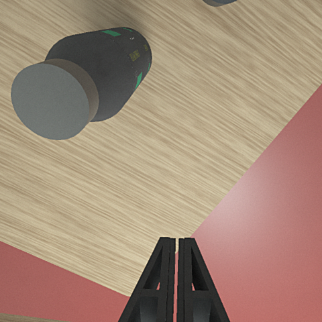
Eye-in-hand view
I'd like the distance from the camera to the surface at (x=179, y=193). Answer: The surface at (x=179, y=193) sits about 0.296 meters away.
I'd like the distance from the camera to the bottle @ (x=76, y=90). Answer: The bottle @ (x=76, y=90) sits about 0.109 meters away.
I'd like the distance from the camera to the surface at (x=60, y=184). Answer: The surface at (x=60, y=184) sits about 0.304 meters away.
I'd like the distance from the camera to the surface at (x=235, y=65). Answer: The surface at (x=235, y=65) sits about 0.233 meters away.
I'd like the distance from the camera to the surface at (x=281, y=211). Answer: The surface at (x=281, y=211) sits about 0.294 meters away.
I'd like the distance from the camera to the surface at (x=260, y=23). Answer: The surface at (x=260, y=23) sits about 0.217 meters away.
